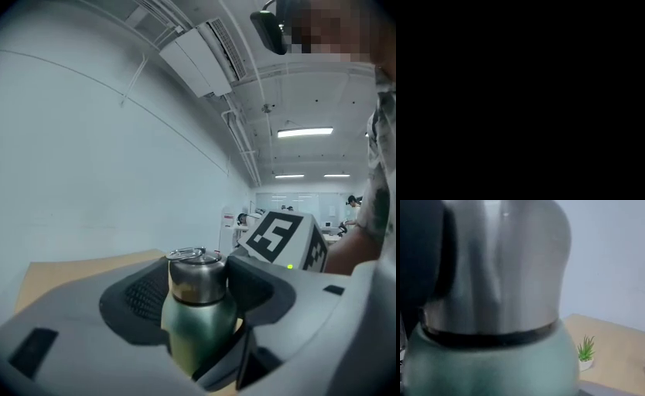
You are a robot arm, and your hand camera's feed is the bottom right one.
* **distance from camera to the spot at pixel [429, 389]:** 2 inches.
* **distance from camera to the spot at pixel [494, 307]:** 3 inches.
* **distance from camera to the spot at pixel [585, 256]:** 36 inches.
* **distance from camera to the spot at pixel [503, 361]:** 3 inches.
